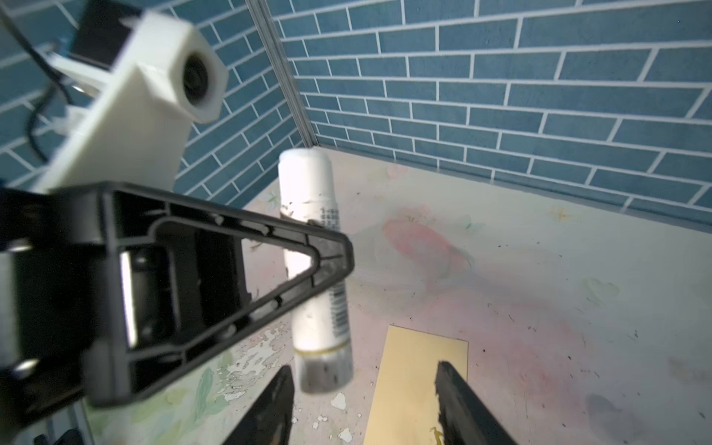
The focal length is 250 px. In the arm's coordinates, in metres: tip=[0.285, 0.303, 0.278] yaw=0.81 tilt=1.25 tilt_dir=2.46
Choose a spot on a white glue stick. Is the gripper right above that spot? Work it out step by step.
White glue stick: pixel (317, 322)
Going straight down, the gripper lands: below the picture
Error right in the picture: about -0.014 m
Error up in the picture: about 0.016 m
Picture right, in the arm's axes = (cos(yaw), sin(yaw)) = (cos(0.81), sin(0.81)) = (0.689, 0.724)
Picture up, in the arm's axes = (-sin(yaw), cos(yaw)) = (-0.724, 0.689)
Move = error right * picture right + error up * picture up = -0.014 * (0.689, 0.724) + 0.016 * (-0.724, 0.689) = (-0.021, 0.001) m
Goal = tip + move = (0.285, 0.303) + (-0.021, 0.001) = (0.264, 0.304) m
Length of the move = sqrt((-0.021)^2 + 0.001^2) = 0.021 m
Lined up (within 0.02 m)? 0.021 >= 0.02, so no
